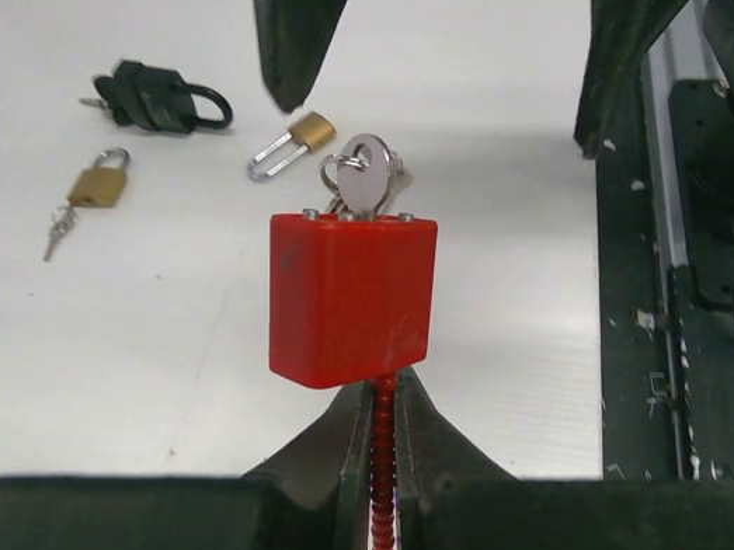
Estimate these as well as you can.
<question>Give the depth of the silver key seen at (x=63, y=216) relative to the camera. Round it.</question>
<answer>42 centimeters</answer>
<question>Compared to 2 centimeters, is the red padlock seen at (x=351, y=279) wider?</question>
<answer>yes</answer>
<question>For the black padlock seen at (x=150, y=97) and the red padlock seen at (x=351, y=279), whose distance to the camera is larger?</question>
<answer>the black padlock</answer>
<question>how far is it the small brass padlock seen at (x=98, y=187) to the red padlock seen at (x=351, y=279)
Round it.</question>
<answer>40 centimeters</answer>
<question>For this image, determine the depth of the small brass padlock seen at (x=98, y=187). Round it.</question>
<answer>42 centimeters</answer>
